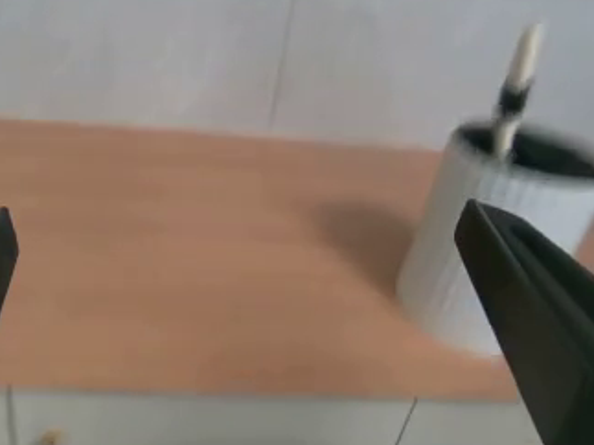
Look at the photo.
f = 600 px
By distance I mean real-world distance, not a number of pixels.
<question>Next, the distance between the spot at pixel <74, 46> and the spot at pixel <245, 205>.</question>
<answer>0.400 m</answer>
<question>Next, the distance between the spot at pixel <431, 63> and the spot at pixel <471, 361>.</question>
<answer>0.605 m</answer>
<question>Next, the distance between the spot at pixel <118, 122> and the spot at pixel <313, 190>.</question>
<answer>0.372 m</answer>
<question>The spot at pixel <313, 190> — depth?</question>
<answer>0.901 m</answer>
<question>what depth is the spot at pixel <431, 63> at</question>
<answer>1.073 m</answer>
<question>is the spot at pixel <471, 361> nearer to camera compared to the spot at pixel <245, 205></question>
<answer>Yes</answer>
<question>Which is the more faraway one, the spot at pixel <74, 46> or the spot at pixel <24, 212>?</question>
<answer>The spot at pixel <74, 46></answer>
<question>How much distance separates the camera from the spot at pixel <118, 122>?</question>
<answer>1.013 m</answer>
